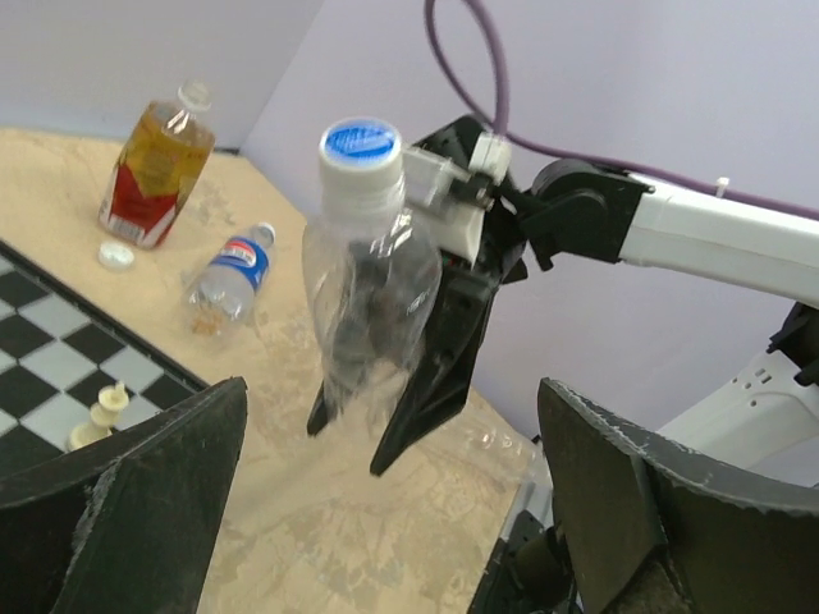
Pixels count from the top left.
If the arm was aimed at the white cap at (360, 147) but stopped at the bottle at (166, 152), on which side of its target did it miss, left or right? left
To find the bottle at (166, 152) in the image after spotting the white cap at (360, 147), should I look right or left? left
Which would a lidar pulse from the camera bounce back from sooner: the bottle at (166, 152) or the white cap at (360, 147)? the white cap
